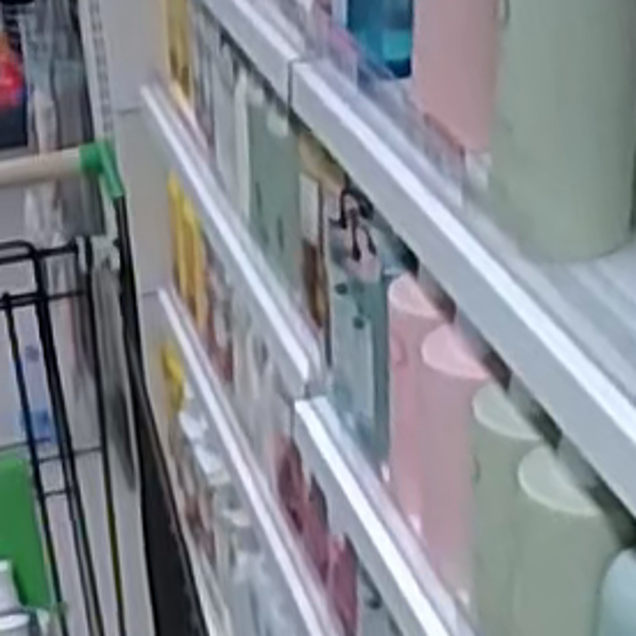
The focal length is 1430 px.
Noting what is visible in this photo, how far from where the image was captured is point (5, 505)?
1.245 metres

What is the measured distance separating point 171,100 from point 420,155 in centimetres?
103.8

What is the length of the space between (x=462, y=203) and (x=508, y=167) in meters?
0.080

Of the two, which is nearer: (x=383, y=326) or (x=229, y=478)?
(x=383, y=326)

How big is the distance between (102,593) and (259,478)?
0.387 meters

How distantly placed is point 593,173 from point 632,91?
4.9 cm

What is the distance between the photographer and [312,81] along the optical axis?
1.076 metres

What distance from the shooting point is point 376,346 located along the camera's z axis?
107.5cm

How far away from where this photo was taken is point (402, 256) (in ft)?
3.480

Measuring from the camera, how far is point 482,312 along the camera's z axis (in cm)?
89.0

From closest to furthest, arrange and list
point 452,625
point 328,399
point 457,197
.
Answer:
point 457,197 → point 452,625 → point 328,399

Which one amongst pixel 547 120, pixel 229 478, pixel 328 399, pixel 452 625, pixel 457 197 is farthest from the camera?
pixel 229 478

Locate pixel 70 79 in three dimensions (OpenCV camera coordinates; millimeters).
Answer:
(-354, -341, 2030)

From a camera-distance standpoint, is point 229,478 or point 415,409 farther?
point 229,478

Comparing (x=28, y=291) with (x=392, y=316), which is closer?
(x=392, y=316)

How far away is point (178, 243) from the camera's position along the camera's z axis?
1864 millimetres

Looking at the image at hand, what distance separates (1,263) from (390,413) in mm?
364

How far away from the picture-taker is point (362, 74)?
1079 mm

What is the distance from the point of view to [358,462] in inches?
44.50

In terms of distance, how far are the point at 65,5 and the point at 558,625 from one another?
164.6cm

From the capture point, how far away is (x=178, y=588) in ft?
4.502

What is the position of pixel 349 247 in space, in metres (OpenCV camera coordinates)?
(0.023, -0.053, 1.088)

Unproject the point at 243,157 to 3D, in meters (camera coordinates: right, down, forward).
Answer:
(-0.075, -0.159, 1.420)
